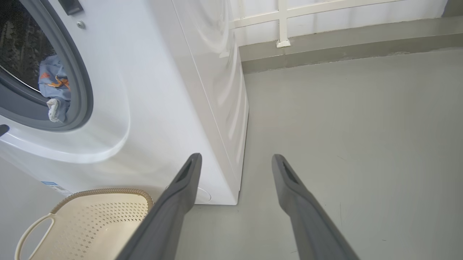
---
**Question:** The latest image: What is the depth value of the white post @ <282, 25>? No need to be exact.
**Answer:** 70 cm

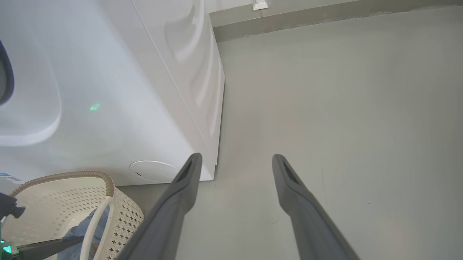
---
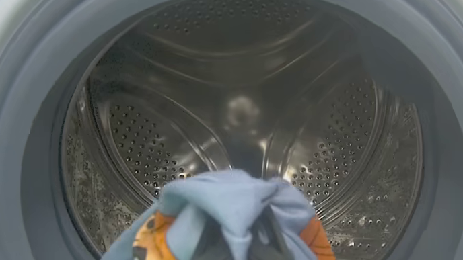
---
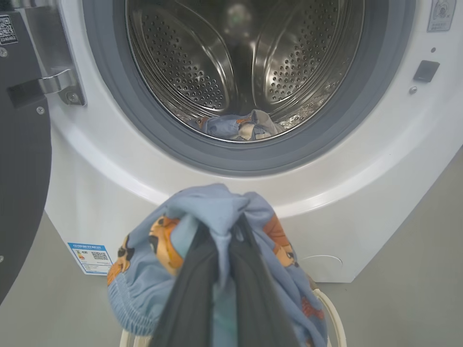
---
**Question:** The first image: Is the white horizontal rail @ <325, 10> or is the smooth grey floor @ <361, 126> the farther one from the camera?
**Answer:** the white horizontal rail

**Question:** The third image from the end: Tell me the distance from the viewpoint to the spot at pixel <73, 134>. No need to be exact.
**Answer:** 25 cm

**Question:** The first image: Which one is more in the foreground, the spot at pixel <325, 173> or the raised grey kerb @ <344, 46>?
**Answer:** the spot at pixel <325, 173>

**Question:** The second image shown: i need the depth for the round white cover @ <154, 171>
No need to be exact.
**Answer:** 33 cm

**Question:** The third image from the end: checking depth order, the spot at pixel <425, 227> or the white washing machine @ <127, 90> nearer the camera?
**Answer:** the white washing machine @ <127, 90>

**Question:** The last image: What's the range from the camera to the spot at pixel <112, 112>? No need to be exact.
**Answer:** 28 cm

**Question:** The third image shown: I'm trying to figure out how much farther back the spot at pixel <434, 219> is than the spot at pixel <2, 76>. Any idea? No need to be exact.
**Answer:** 4 cm

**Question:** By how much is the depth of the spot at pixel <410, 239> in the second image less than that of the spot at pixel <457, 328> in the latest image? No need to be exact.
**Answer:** 21 cm

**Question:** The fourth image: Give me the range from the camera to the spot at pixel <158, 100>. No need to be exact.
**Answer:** 33 cm

